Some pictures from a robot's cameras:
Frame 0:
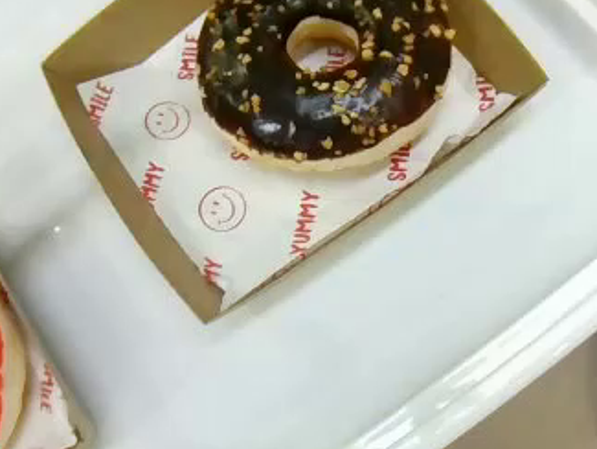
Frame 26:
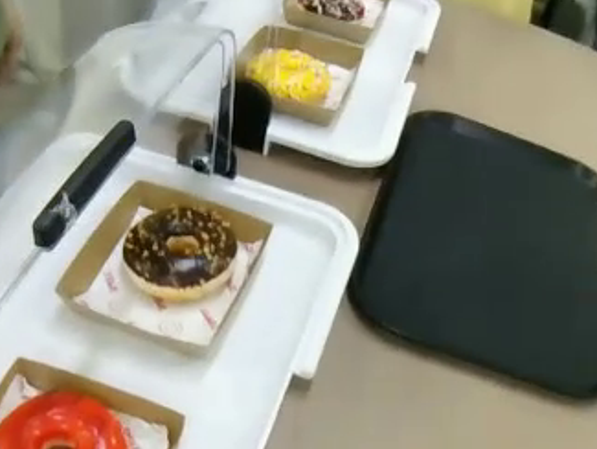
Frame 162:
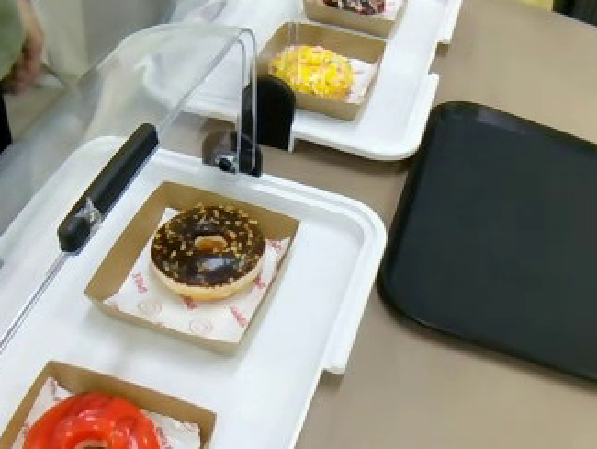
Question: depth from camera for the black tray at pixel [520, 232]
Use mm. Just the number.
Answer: 638

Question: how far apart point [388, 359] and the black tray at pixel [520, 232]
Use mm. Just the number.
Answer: 216

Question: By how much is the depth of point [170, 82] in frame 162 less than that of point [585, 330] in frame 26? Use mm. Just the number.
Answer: 135

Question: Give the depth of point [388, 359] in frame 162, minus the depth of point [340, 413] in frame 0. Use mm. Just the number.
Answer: 288

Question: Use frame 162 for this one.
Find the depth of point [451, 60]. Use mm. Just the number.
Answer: 859

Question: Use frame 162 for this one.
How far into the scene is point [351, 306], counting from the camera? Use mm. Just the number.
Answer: 522

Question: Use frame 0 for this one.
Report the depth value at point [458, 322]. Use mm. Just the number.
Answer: 230

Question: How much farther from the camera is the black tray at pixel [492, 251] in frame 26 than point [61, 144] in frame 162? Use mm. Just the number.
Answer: 236

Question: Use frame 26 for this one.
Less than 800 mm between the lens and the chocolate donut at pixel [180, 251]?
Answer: yes

